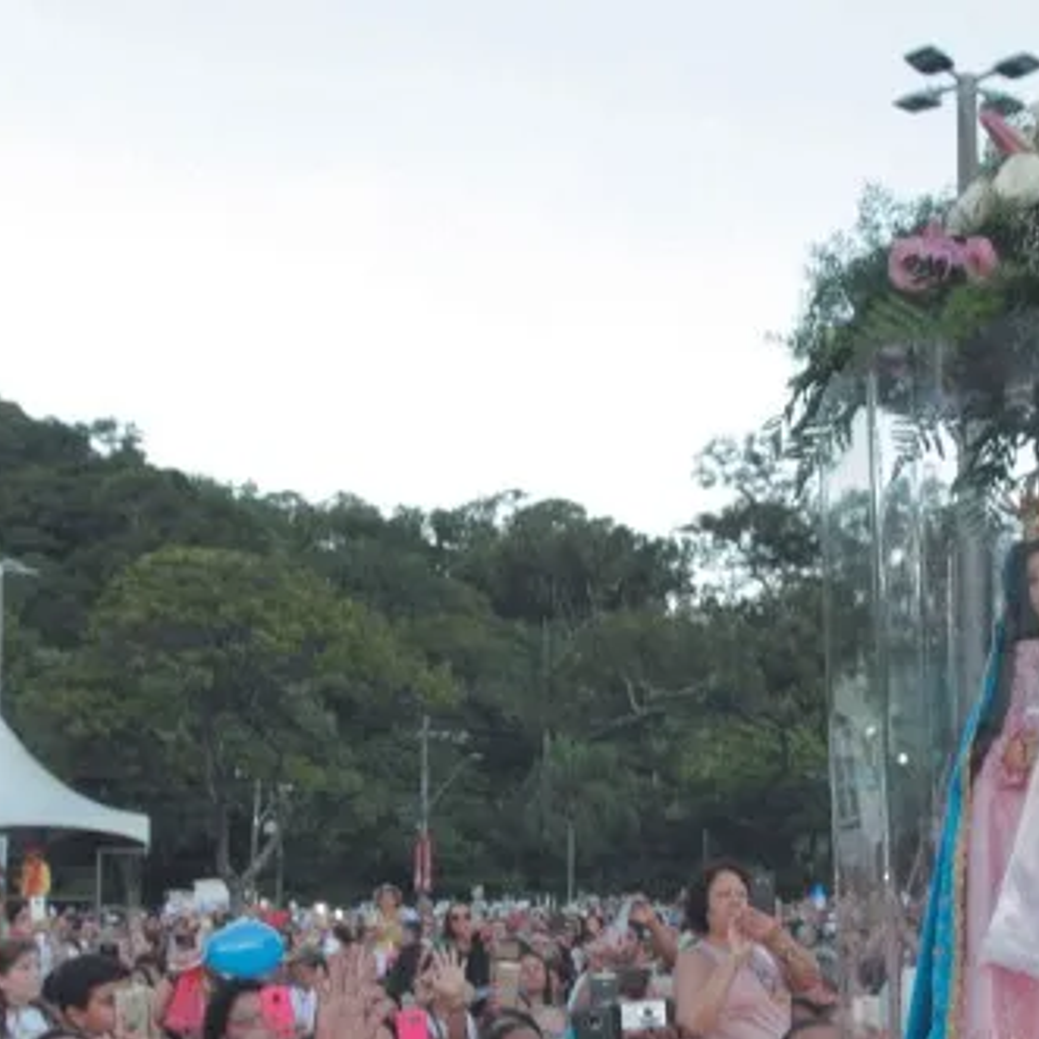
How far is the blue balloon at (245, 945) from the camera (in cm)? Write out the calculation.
Opposite edges: (202, 950), (287, 950)
True span ≈ 34.4 cm
Span in the image = 287 - 202 = 85 px
Focal length ≈ 2070 px
Distance = focal length * true span / span in the image = 2070 * 34.4 / 85 = 837.7 cm
